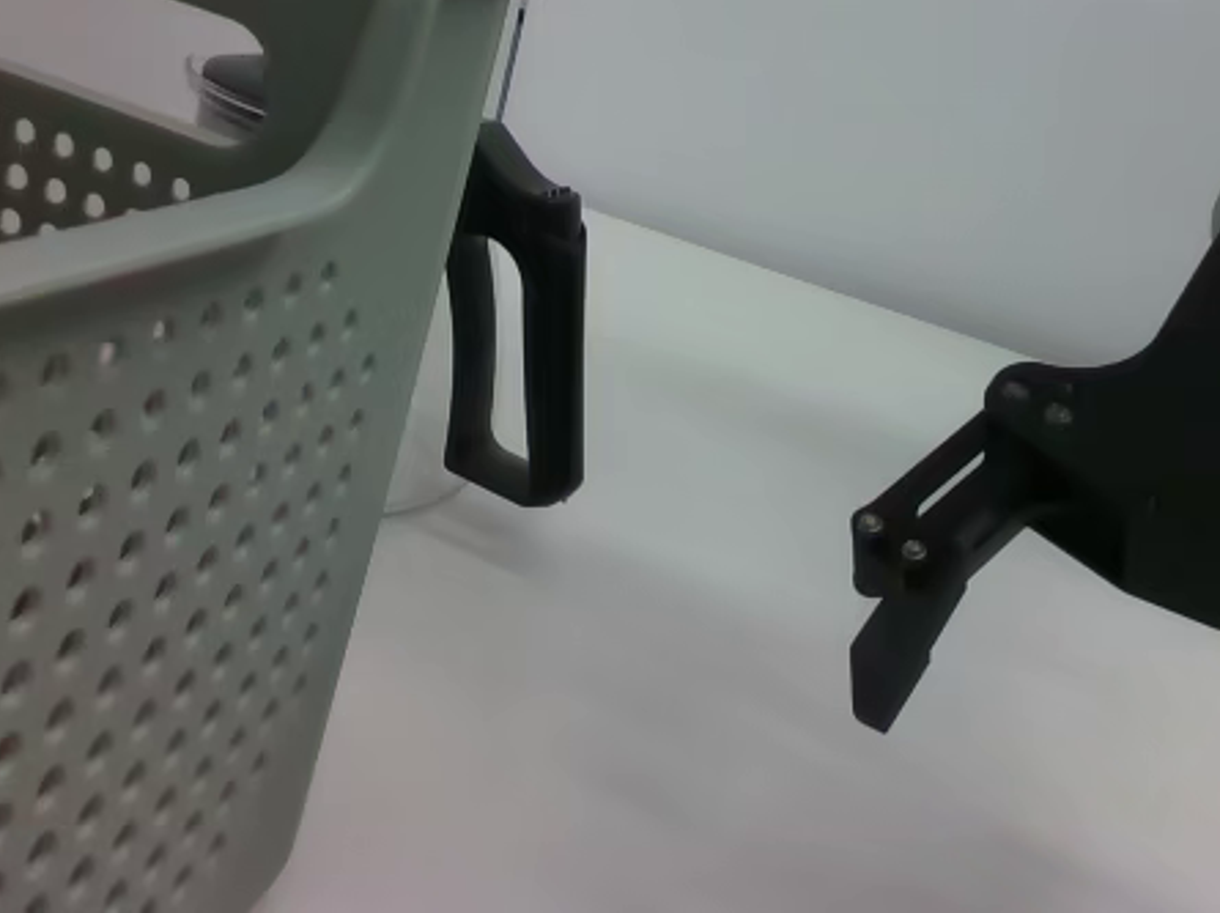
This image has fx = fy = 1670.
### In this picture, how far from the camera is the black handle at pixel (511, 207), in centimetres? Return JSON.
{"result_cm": 45.8}

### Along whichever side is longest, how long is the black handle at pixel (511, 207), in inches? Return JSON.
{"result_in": 4.0}

